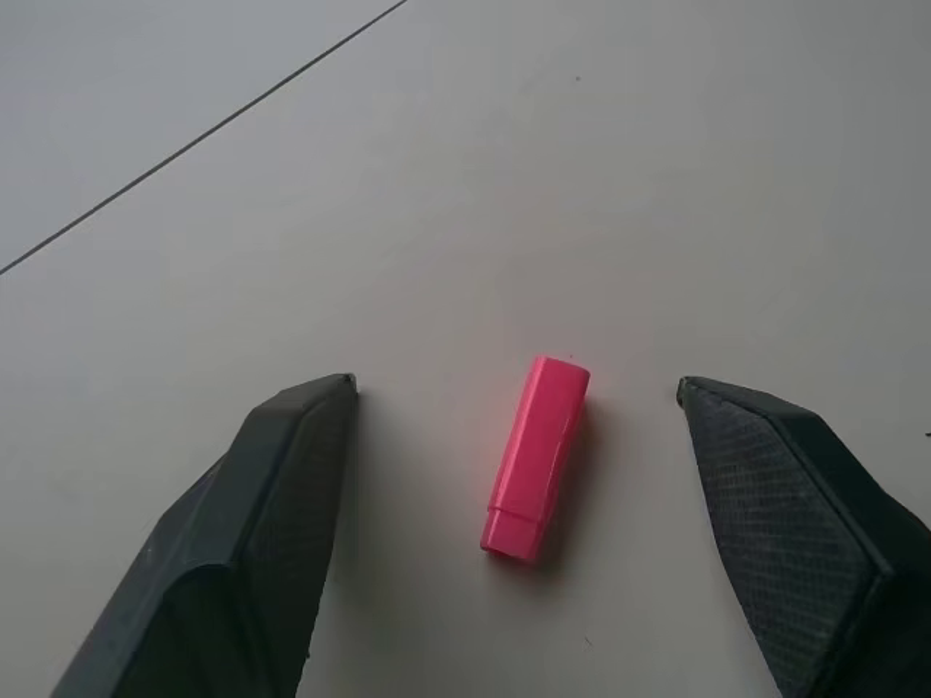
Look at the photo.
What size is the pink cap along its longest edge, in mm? 31 mm
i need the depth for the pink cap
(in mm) 85 mm
